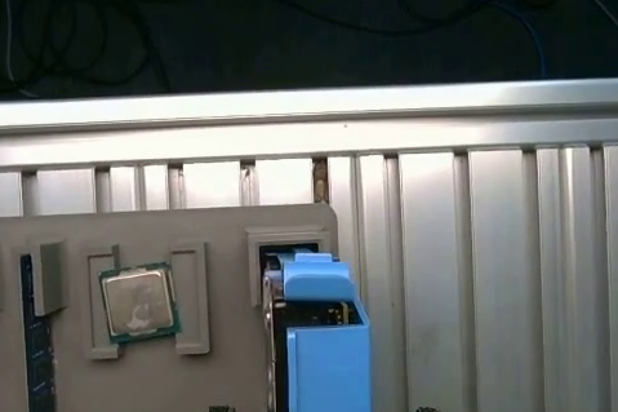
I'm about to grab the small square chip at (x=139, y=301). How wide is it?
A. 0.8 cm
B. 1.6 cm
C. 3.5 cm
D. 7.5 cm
C
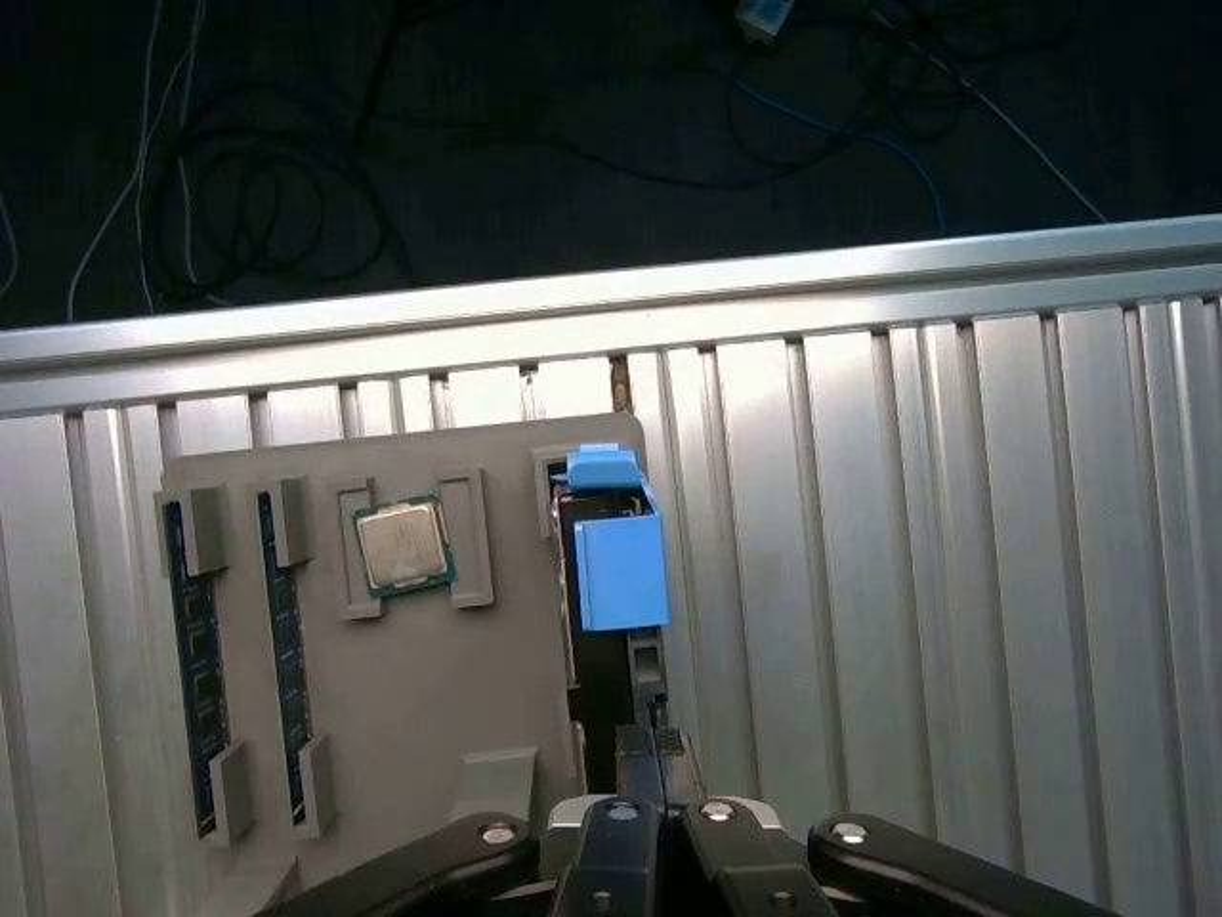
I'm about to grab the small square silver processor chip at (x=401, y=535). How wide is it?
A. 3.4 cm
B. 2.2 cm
A
